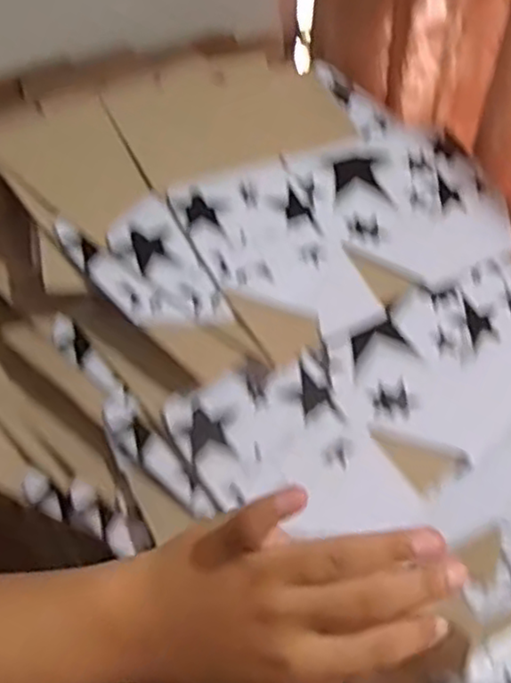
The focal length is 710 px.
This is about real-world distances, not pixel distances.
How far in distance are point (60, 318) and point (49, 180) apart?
126mm

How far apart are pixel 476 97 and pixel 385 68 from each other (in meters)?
0.12

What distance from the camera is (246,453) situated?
0.61 metres

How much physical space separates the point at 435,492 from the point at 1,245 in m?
0.46

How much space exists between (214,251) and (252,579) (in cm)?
38.5

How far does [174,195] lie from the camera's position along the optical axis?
0.67m

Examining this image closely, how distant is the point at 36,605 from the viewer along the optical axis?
13.24 inches

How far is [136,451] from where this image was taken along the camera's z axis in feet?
2.03

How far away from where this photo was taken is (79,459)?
2.117ft

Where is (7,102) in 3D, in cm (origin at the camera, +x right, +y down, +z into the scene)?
(-23.1, -22.8, 67.0)

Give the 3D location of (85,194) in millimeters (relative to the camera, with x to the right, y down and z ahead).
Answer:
(-153, -138, 657)

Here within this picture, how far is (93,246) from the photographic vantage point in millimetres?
644

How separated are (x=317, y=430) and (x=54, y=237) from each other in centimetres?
28.1

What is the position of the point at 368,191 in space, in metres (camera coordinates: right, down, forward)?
(0.125, -0.169, 0.759)

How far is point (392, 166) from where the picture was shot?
31.17 inches

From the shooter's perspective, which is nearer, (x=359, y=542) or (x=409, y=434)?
(x=359, y=542)

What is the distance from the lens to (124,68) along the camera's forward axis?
731mm

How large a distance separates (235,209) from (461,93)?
374mm

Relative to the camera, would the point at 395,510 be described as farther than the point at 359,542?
Yes

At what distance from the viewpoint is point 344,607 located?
0.31 meters
